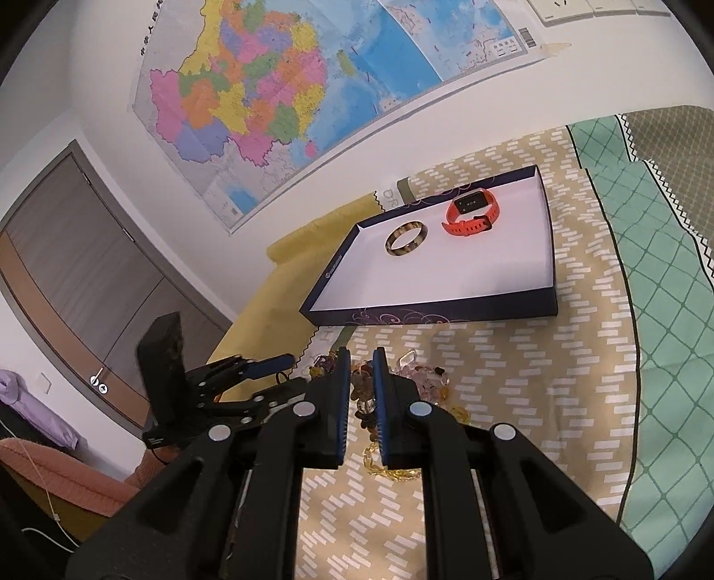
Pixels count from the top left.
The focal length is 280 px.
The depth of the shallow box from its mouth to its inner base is 1.0 inches.
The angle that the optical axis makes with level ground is 29°.
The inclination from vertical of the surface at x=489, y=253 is 88°.
